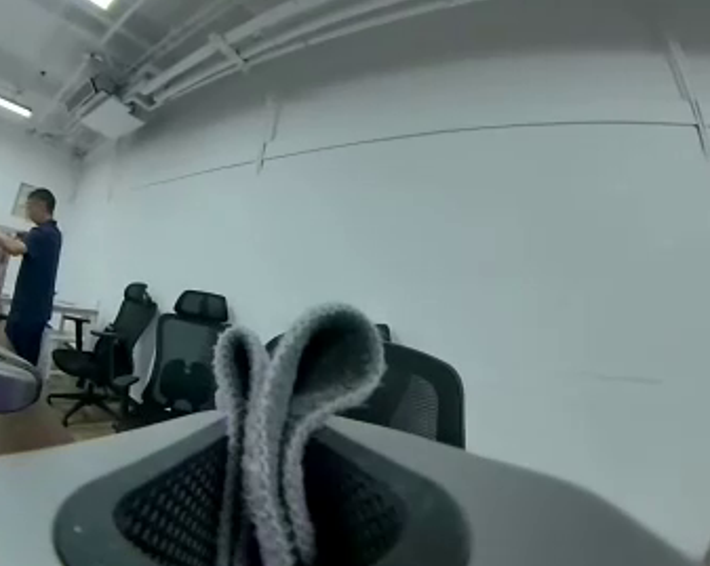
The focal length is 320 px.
Looking at this photo, what's the depth of the point at (277, 230)?
A) 2.9 ft B) 6.4 ft C) 30.6 ft D) 14.0 ft
B) 6.4 ft
For this photo, is the point at (483, 371) or the point at (424, 81) closer to the camera?
A) the point at (424, 81) B) the point at (483, 371)
B) the point at (483, 371)
The point at (224, 213) or the point at (513, 249), which one's closer?
A) the point at (513, 249) B) the point at (224, 213)
A) the point at (513, 249)
Give me the depth of the point at (529, 87).
A) 7.7 ft B) 4.6 ft C) 12.8 ft
B) 4.6 ft
Can you estimate how far the point at (224, 213) is from the point at (529, 87)?
A) 15.2 ft B) 6.9 ft
B) 6.9 ft
How far are the point at (483, 371) and the point at (43, 211) from each other?
A) 8.6 ft B) 14.4 ft
A) 8.6 ft
